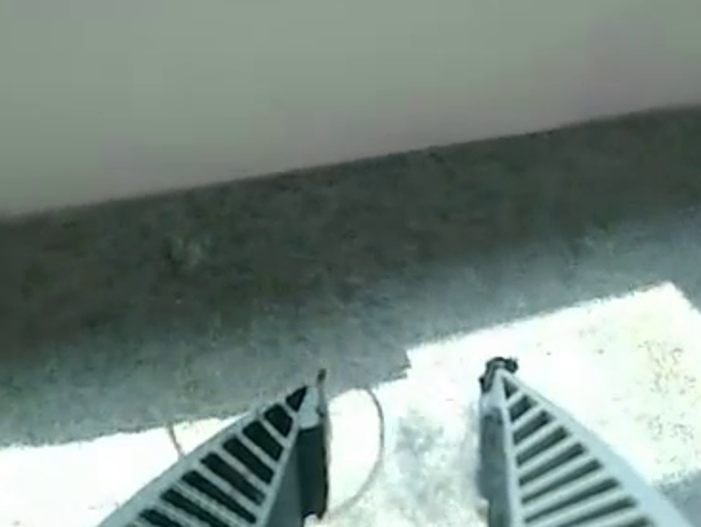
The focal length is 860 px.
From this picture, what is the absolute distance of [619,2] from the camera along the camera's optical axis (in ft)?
1.649

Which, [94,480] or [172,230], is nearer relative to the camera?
[94,480]

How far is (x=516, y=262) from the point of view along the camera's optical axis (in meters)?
0.513

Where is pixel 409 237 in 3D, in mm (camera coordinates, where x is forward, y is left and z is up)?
(515, -36, 15)

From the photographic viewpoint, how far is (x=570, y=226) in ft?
1.767

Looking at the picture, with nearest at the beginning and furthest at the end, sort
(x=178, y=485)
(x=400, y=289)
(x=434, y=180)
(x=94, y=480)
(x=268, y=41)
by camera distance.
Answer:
(x=178, y=485) < (x=94, y=480) < (x=268, y=41) < (x=400, y=289) < (x=434, y=180)

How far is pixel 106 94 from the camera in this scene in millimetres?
433

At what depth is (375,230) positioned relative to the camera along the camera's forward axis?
51.5 cm

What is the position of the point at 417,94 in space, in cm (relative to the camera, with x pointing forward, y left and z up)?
(51.0, -4.0, 10.0)

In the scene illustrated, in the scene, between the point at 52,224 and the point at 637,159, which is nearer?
the point at 52,224

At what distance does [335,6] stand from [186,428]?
22.1 cm

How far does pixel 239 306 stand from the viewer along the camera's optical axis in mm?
466

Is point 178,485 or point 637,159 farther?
point 637,159

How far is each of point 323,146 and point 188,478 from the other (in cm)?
42.3

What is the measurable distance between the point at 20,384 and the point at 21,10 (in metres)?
0.173

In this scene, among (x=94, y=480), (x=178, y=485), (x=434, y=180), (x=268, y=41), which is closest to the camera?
(x=178, y=485)

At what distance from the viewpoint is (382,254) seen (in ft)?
1.651

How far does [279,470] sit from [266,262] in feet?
1.240

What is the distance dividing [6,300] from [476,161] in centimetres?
29.7

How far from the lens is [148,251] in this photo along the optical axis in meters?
0.482

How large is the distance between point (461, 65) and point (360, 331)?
16.8 cm

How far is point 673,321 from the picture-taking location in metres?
0.499

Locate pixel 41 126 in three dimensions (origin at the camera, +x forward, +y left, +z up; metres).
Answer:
(0.437, 0.154, 0.068)
